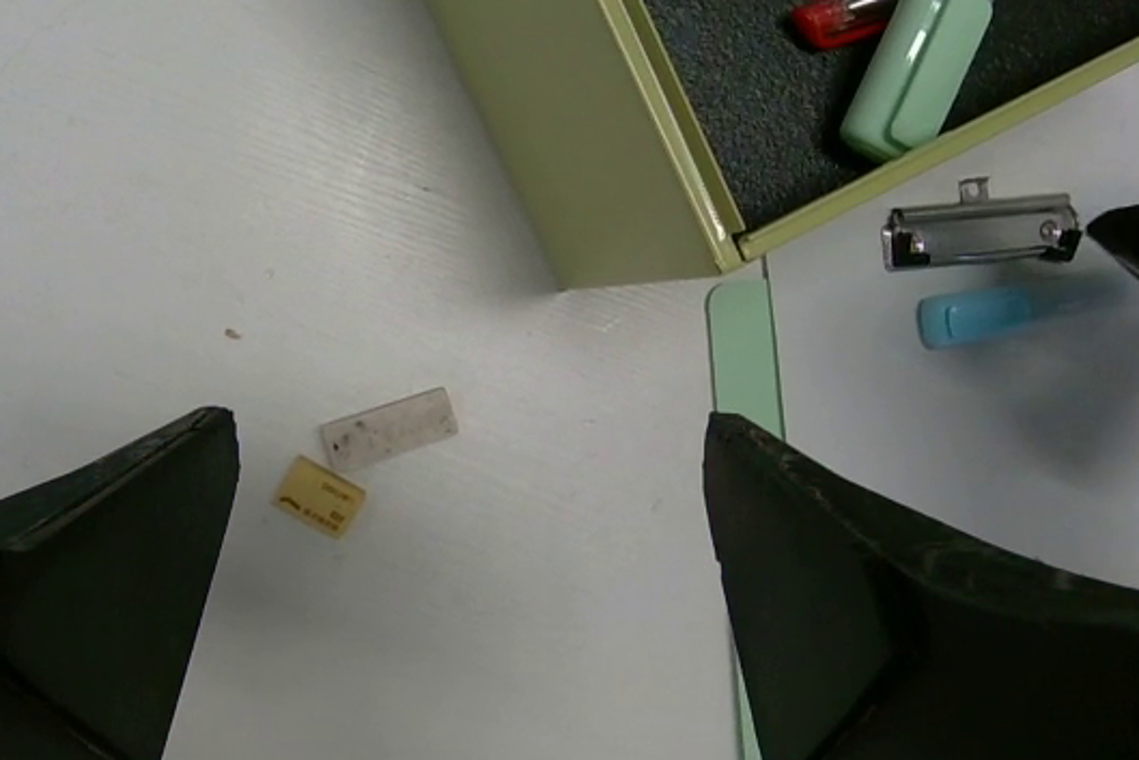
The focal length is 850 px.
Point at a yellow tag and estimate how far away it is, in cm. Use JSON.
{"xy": [313, 494], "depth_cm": 34.8}
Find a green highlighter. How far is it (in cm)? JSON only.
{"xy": [926, 52], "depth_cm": 21.0}
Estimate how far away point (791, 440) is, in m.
0.386
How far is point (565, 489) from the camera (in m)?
0.373
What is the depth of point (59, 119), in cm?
33.9
